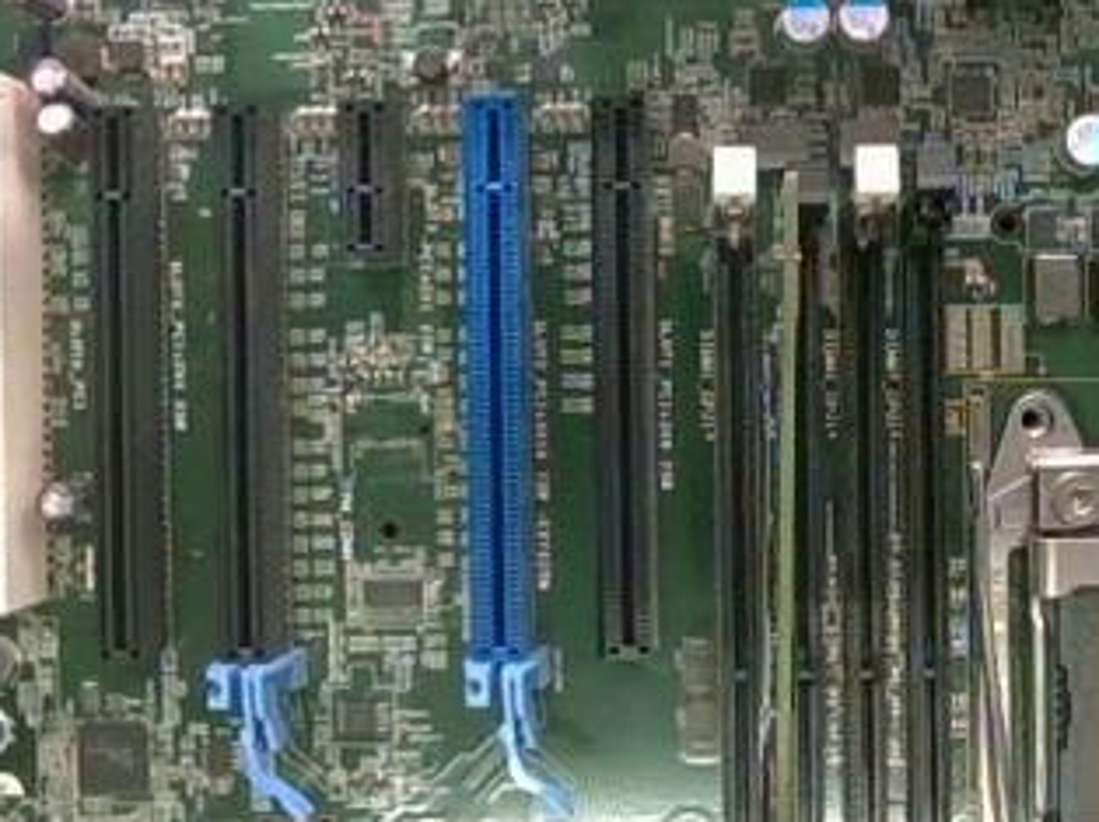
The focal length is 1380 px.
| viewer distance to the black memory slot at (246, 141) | 228 mm. |
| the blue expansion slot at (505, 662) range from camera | 223 mm. |
